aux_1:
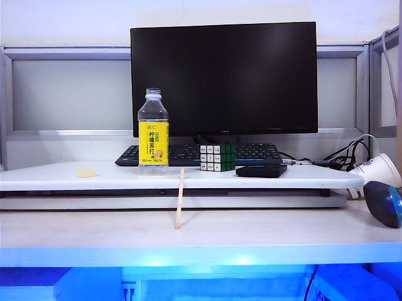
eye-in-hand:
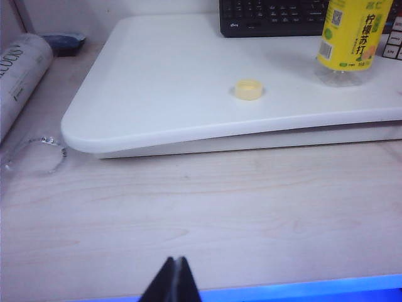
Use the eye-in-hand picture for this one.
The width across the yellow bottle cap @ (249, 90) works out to 34 mm.
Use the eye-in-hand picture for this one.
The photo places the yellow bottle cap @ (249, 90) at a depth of 341 mm.
